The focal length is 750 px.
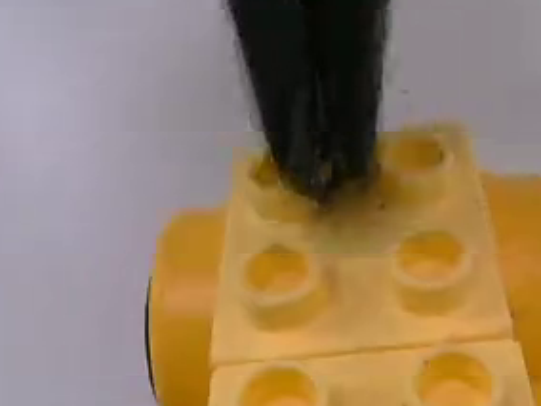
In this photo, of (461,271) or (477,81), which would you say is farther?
(477,81)

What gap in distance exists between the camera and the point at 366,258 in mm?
87

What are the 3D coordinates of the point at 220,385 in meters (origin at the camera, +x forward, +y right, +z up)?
(0.078, -0.005, -0.019)

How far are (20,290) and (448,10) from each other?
125 mm

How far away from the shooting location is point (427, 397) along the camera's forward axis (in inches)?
2.90

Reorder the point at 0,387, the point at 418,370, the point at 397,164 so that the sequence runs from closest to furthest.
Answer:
1. the point at 418,370
2. the point at 397,164
3. the point at 0,387

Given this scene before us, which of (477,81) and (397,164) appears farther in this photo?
(477,81)

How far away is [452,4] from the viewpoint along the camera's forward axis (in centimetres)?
19.8

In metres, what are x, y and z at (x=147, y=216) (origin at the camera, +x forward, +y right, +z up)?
(0.159, -0.024, -0.003)

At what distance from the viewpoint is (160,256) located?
0.337ft

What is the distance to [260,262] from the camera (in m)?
0.087

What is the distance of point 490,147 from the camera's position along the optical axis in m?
0.154

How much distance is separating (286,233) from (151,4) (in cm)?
15.2

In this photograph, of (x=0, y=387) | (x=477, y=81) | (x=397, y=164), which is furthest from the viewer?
(x=477, y=81)

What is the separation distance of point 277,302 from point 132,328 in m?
0.063

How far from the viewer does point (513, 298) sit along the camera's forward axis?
0.089 m

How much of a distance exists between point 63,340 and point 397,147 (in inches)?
2.90

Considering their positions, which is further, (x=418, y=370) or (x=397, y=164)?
(x=397, y=164)

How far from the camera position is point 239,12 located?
7.4cm

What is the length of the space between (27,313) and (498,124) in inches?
3.99

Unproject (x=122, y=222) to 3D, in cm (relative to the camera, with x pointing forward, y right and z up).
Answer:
(15.9, -2.9, -0.4)

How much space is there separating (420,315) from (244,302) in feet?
0.063

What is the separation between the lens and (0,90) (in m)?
0.204
